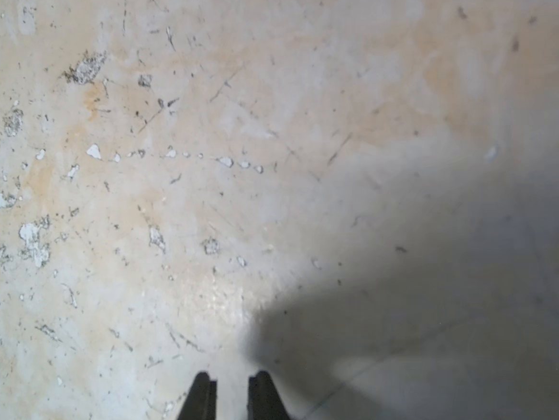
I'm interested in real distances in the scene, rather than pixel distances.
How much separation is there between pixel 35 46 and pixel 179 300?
4.87 inches

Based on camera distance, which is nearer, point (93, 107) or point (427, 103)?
point (427, 103)

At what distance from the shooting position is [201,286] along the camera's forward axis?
112mm

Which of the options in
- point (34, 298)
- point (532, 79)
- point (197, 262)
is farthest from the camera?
point (34, 298)

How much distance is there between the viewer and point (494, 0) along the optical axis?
8.3 cm

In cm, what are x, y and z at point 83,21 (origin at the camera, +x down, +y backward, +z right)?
(-7.1, -11.7, -7.9)

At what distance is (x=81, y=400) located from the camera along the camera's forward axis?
13.6 cm

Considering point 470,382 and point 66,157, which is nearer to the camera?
point 470,382

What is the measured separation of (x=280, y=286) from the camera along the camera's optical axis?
104mm

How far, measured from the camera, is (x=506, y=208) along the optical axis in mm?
87

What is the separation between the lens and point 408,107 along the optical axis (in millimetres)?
90

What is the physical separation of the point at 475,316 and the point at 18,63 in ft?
0.64

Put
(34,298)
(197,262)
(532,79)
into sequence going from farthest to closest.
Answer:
(34,298)
(197,262)
(532,79)

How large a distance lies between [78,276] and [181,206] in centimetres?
6.5

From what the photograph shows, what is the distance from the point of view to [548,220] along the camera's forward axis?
8.5 cm

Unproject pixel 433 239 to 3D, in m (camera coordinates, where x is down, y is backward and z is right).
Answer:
(0.007, -0.091, 0.038)

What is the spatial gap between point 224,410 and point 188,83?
10.8 cm

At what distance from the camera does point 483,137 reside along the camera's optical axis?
0.09 metres

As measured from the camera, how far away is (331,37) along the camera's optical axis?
0.09 meters

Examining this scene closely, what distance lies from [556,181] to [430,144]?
0.03 metres

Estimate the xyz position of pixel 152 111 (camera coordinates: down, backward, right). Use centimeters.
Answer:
(-3.4, -11.1, -4.7)

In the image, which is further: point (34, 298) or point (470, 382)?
point (34, 298)
